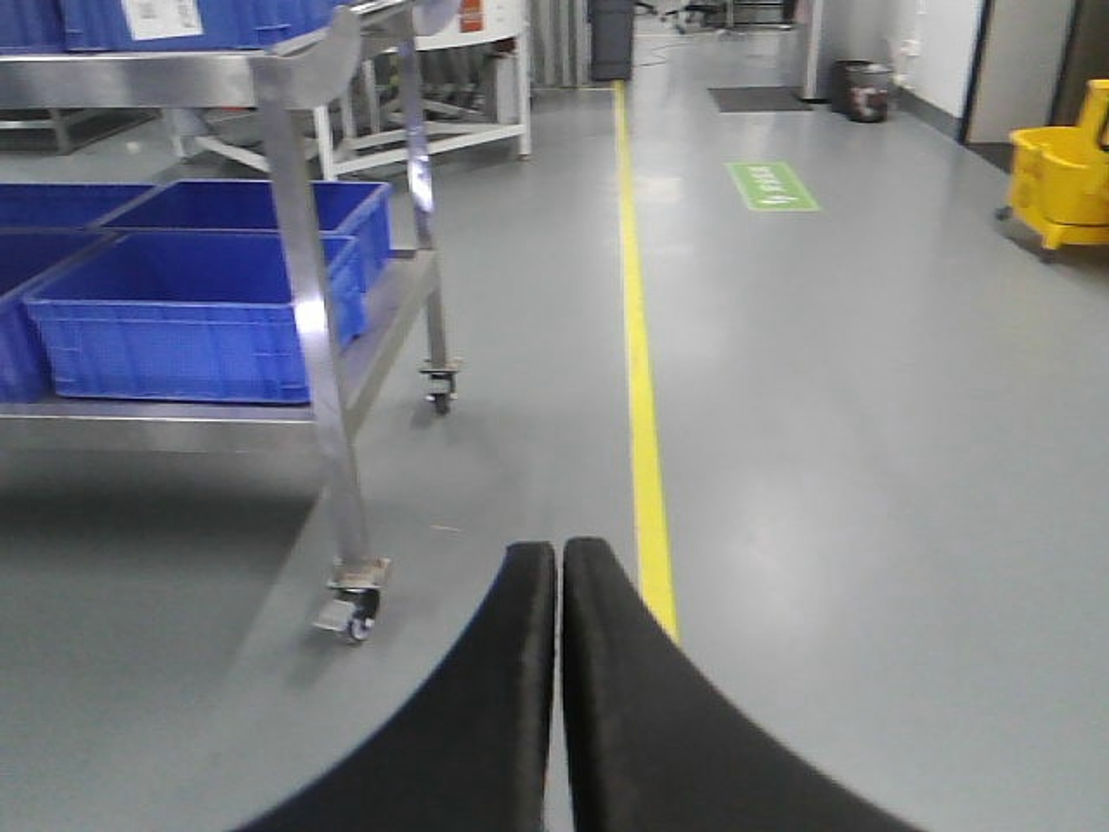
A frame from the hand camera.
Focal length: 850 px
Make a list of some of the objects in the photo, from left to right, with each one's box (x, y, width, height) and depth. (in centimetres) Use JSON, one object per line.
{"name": "blue plastic bin", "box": [0, 184, 152, 45], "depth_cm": 181.2}
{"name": "metal rolling table", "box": [0, 0, 457, 641], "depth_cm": 99.5}
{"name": "blue plastic bin", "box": [24, 234, 343, 168], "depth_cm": 125.6}
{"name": "blue plastic bin", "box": [106, 180, 286, 109], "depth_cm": 164.1}
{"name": "yellow mop bucket", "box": [998, 80, 111, 180], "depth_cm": 272.1}

